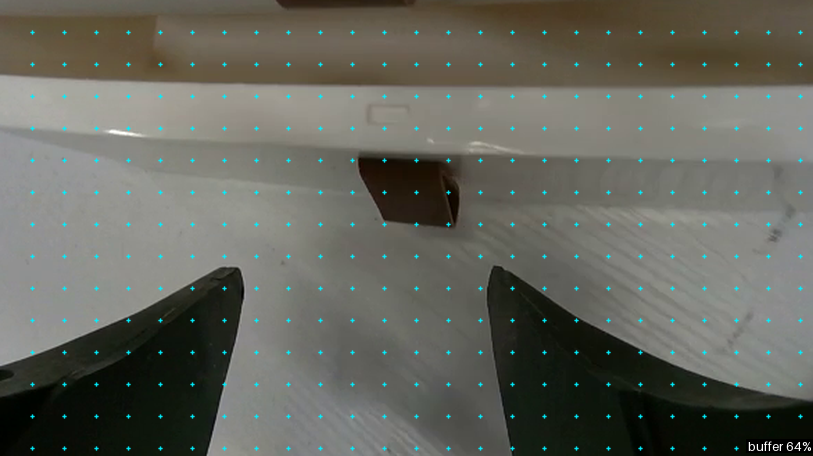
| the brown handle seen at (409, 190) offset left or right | 12 millimetres to the right |
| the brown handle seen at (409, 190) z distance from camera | 136 millimetres |
